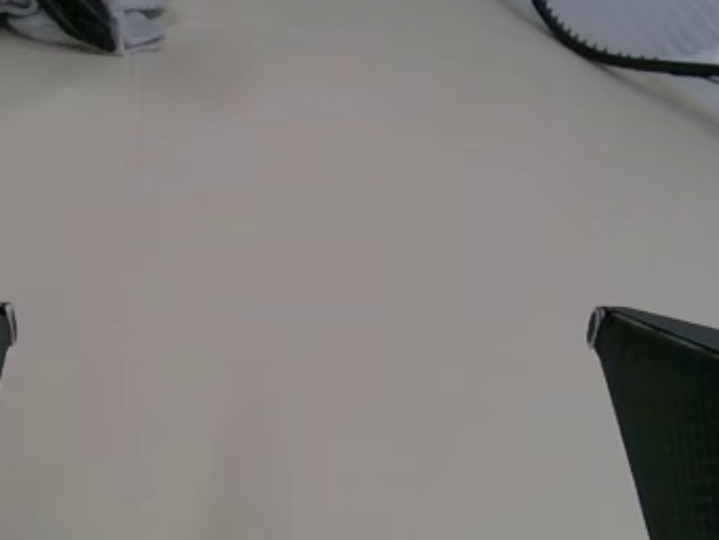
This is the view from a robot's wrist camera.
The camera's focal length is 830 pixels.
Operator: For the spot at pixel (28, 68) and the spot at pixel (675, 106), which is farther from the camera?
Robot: spot at pixel (675, 106)
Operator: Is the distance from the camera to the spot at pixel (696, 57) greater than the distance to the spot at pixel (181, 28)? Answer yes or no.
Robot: Yes.
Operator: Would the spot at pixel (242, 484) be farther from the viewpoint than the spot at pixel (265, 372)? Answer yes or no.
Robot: No.
